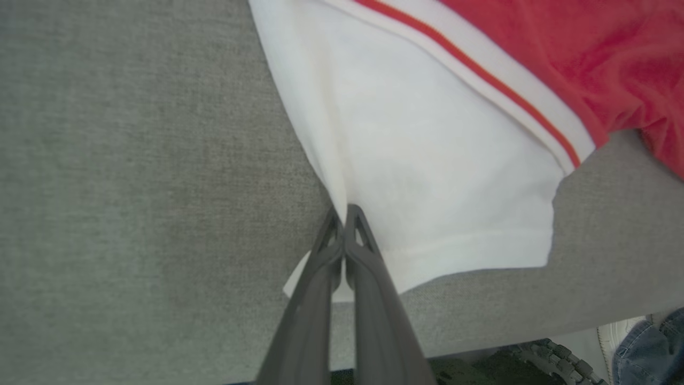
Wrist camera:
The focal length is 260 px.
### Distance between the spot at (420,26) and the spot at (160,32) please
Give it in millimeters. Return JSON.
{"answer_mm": 87}

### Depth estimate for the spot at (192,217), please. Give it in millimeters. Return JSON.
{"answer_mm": 88}

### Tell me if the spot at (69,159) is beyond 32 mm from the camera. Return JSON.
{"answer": true}

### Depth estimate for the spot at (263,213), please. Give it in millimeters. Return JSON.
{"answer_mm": 93}

